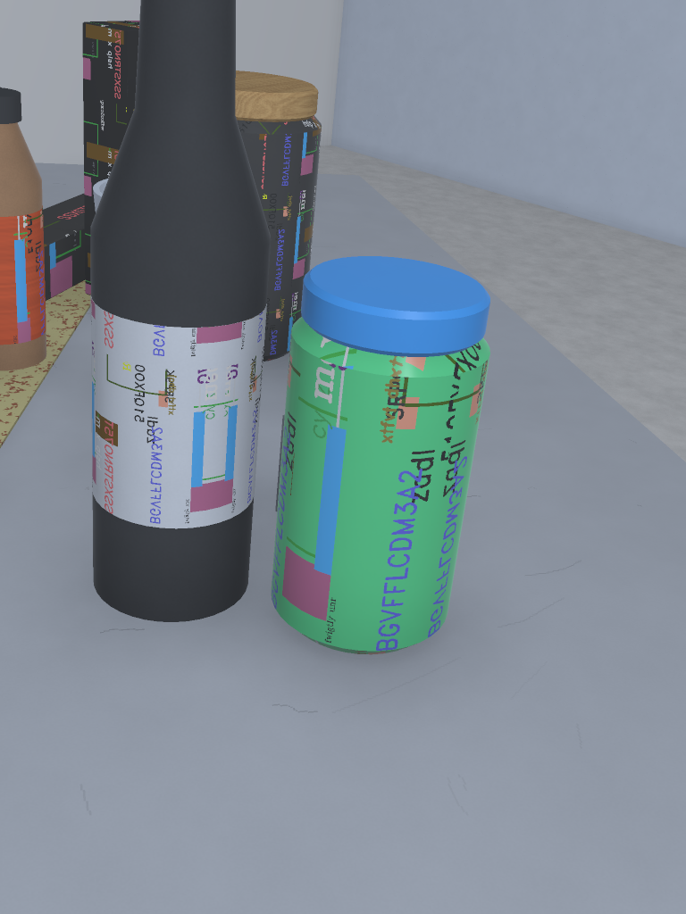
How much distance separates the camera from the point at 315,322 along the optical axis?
35.3 cm

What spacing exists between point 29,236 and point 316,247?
336 millimetres

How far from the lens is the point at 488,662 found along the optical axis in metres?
0.401

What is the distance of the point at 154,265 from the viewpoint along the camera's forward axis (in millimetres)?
345

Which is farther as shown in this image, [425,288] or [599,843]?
[425,288]

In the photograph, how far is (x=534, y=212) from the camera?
150.46 inches

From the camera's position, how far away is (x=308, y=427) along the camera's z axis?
36.4 cm

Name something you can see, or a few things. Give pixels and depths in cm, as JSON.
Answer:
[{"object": "jar", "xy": [377, 450], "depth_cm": 35.5}]

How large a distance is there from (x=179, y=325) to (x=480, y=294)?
98 mm

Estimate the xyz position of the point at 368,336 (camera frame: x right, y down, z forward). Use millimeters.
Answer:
(8, -37, 342)

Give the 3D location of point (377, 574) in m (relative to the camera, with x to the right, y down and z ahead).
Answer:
(0.012, 0.040, 0.376)

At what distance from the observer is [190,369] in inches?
14.20

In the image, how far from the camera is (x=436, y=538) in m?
0.378

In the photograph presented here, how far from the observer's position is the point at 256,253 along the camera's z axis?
35.8cm

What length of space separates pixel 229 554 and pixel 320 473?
6.0 centimetres

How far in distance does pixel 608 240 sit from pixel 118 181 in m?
3.411

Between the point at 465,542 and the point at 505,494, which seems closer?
the point at 465,542

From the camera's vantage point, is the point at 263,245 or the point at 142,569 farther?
the point at 142,569
